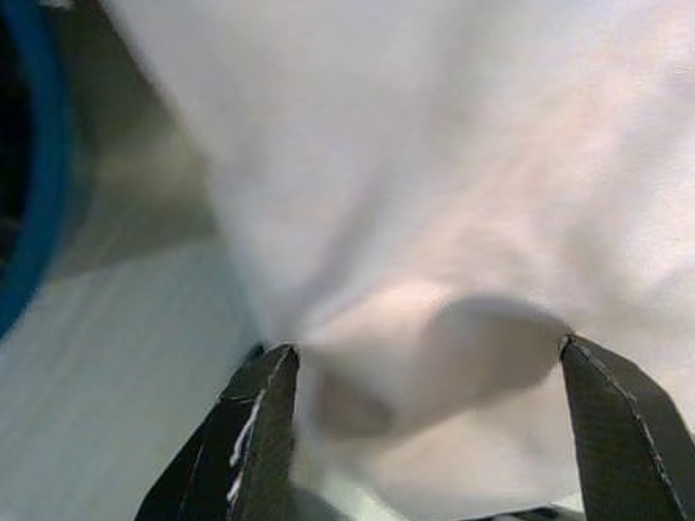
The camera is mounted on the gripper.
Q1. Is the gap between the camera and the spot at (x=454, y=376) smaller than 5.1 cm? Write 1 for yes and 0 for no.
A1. 0

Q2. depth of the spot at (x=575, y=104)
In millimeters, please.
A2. approximately 84 mm

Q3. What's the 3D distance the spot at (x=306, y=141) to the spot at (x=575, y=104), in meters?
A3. approximately 0.037 m

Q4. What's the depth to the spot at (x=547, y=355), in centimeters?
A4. approximately 10.6 cm

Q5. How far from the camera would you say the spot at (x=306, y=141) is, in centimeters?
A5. approximately 9.1 cm

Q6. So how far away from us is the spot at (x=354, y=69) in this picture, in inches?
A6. approximately 3.3 in

